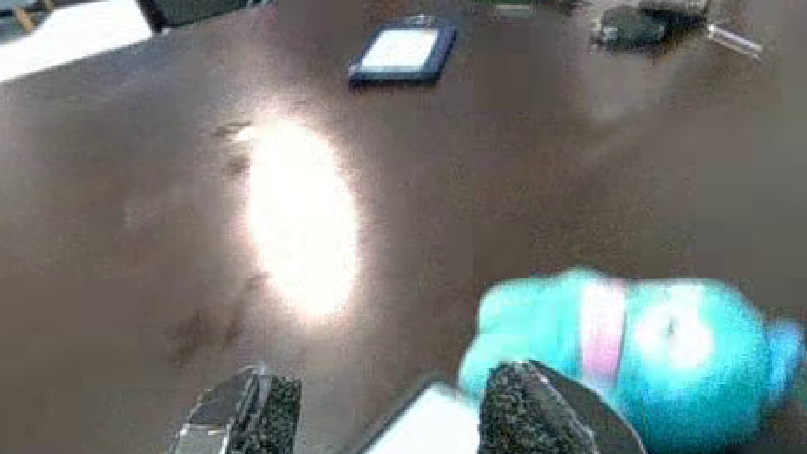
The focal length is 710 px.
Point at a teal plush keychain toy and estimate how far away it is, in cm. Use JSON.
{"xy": [680, 353], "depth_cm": 20.5}
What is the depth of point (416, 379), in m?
0.268
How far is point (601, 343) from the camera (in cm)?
21.6
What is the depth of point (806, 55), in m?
0.442
